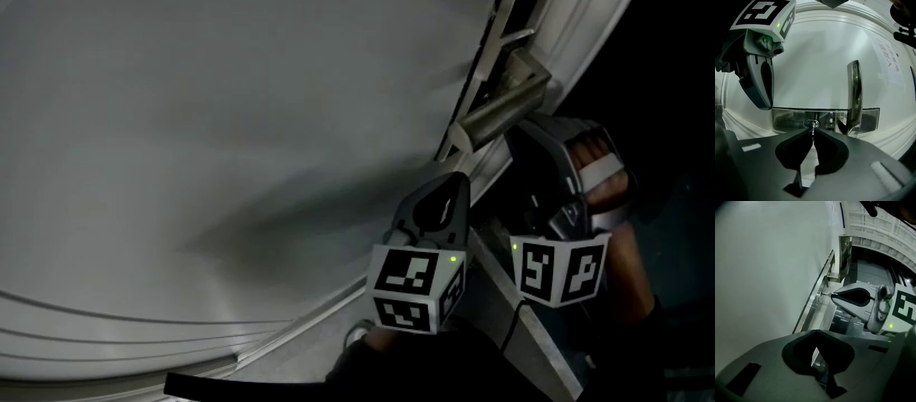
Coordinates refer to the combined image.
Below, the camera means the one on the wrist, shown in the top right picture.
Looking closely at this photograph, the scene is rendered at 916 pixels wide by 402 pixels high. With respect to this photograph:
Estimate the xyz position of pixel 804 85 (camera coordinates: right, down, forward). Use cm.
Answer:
(-3.1, -4.1, 15.8)

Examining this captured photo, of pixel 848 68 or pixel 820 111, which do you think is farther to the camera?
pixel 820 111

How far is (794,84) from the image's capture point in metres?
0.161

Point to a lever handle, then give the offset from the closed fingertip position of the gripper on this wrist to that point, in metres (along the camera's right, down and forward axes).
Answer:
(854, 94), offset (0.066, -0.059, -0.026)

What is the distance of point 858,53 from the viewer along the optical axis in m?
0.140

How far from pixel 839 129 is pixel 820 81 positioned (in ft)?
0.423

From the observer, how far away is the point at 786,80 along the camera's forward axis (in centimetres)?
16.3

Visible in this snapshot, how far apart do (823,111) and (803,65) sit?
0.469ft

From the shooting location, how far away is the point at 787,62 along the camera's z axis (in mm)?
164

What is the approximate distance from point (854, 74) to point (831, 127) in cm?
12.4

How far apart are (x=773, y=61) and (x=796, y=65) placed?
11.0cm

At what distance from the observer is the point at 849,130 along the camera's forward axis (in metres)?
0.085

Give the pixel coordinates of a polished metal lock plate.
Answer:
(790, 120)

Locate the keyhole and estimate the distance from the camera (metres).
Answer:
(811, 124), 0.142 metres

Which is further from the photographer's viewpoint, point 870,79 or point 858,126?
point 870,79

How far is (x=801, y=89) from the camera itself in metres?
0.158

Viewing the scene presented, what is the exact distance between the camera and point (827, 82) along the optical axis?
151 millimetres

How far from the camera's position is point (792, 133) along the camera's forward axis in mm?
81

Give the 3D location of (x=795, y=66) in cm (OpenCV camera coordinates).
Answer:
(-6.0, -10.5, 16.1)
